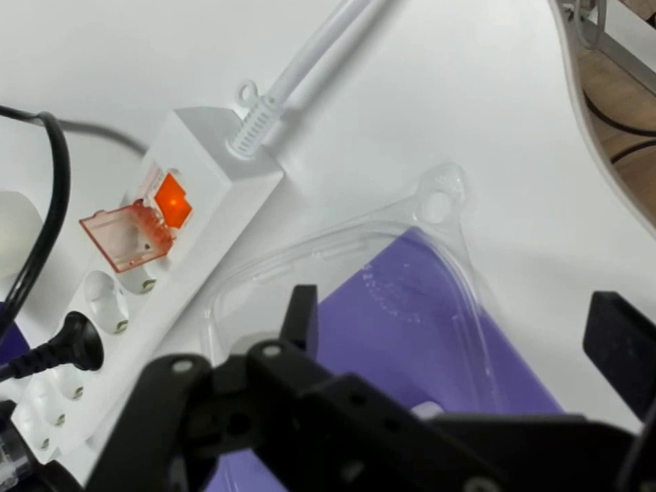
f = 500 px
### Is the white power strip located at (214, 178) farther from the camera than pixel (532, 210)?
yes

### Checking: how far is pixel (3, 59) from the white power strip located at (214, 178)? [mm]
Straight line: 244 millimeters.

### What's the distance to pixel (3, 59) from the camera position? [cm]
Somewhere near 36.5 centimeters.

